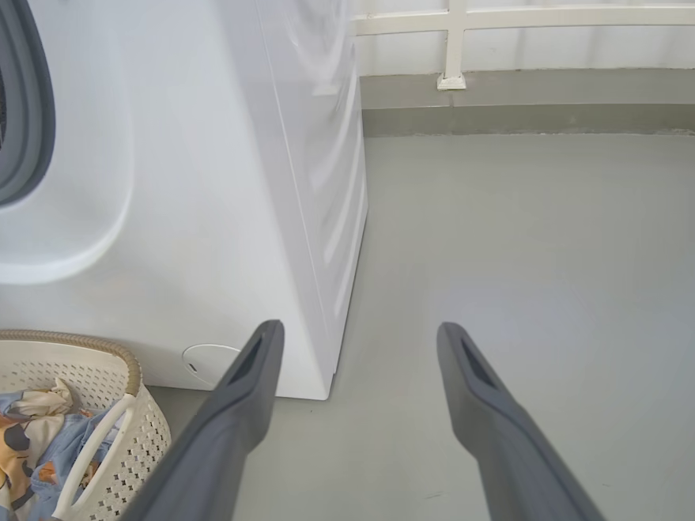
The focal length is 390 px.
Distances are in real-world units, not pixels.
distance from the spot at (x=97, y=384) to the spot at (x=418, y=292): 44.5 centimetres
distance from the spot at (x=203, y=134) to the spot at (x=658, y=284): 63.9 centimetres
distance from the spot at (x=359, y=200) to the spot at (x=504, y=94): 54.1 centimetres
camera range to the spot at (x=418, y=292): 59.5 centimetres
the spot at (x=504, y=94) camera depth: 91.1 centimetres
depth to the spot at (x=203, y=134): 23.8 centimetres
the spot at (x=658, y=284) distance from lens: 55.3 centimetres
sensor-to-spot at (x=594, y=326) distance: 51.6 centimetres
